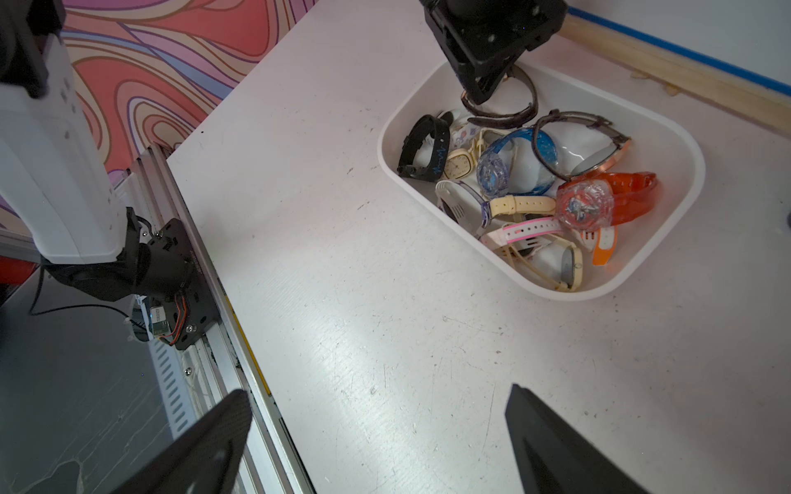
Relative to the gripper, how far over to the left or right is the white storage box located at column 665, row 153? In centimetres, please. Positive means right.
Answer: 22.2
For the hand to aim right at the white storage box, up or down according to its camera?
Answer: up
tcp to the white storage box along the approach axis, how far
In centimetres, please.
Answer: 16.6
